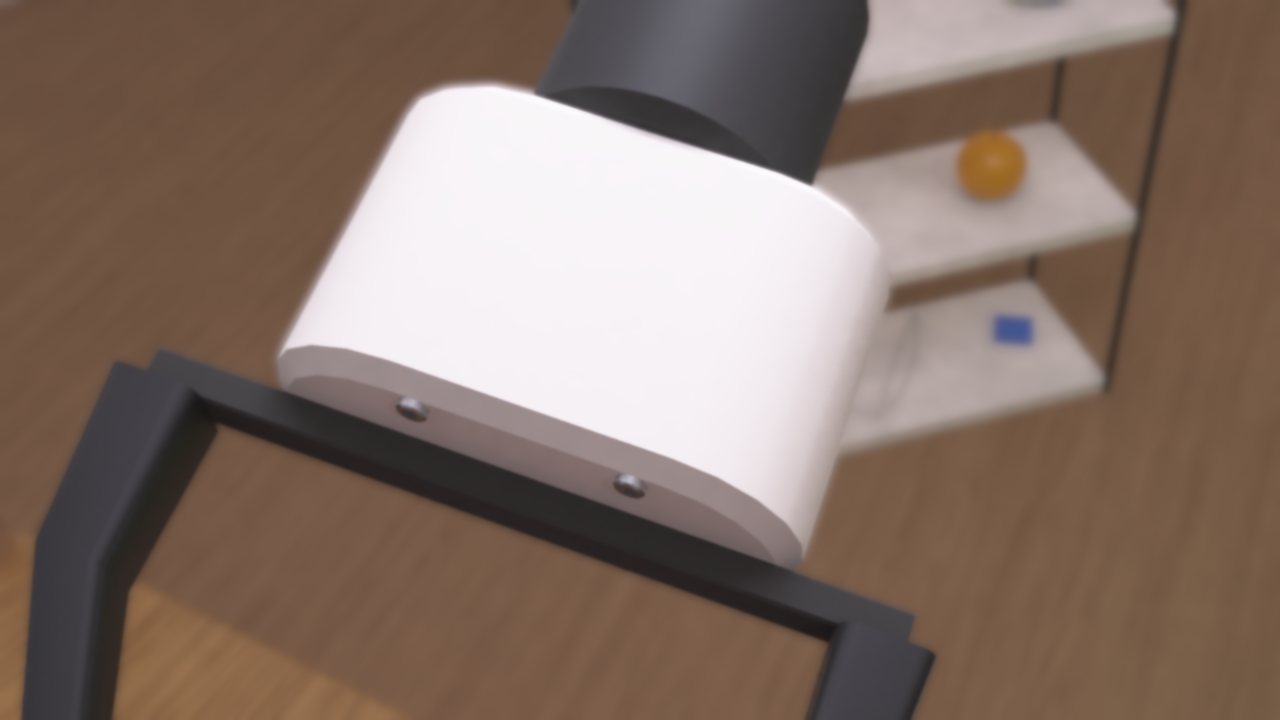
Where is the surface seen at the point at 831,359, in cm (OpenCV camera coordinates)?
(2.9, 0.0, 21.9)

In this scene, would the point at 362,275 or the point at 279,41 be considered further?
the point at 279,41

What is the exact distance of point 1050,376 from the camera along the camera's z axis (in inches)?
69.20

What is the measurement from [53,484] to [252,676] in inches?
36.57

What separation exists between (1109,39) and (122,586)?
1359 millimetres

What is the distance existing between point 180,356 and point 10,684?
2.797 feet

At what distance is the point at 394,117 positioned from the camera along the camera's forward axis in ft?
7.680

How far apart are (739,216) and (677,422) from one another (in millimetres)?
36

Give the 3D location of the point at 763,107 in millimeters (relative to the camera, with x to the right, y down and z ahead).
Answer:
(20, -41, 233)

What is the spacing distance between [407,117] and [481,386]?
0.059 metres

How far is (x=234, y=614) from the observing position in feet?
5.231

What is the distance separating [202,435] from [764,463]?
0.090 metres

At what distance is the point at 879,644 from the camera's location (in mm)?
206

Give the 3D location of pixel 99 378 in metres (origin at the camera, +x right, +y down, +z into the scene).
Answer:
(-0.717, 0.025, 1.909)

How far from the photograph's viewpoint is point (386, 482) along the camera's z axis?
228 millimetres

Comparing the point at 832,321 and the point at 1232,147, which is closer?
the point at 832,321

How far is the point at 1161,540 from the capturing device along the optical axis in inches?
62.14

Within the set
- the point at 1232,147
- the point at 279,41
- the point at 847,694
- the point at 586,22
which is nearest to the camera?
the point at 847,694

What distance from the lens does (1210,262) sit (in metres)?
1.923

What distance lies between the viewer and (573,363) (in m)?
0.209

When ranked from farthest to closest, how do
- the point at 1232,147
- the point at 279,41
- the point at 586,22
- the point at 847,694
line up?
the point at 279,41
the point at 1232,147
the point at 586,22
the point at 847,694

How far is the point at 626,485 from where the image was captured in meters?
0.205

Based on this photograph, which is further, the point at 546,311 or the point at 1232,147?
the point at 1232,147
